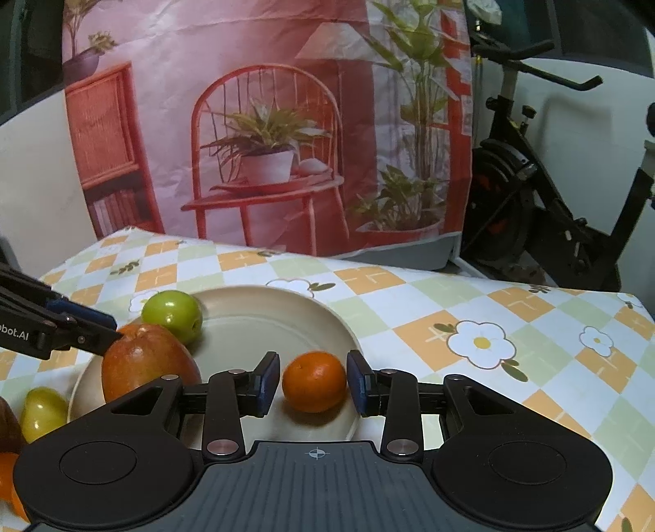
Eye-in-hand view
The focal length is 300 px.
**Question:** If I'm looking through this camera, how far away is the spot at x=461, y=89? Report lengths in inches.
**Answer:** 30.7

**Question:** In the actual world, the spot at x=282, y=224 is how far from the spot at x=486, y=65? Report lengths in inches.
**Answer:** 39.4

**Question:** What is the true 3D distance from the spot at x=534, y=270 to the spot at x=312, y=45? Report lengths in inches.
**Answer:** 43.3

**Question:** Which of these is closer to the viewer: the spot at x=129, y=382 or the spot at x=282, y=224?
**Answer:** spot at x=129, y=382

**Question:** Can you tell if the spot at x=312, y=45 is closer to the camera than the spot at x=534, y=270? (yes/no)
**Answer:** yes

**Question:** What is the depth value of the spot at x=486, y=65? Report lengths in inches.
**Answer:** 31.3

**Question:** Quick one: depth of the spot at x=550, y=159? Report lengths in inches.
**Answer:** 34.8

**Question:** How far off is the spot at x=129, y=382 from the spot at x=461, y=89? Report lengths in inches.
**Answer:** 44.4

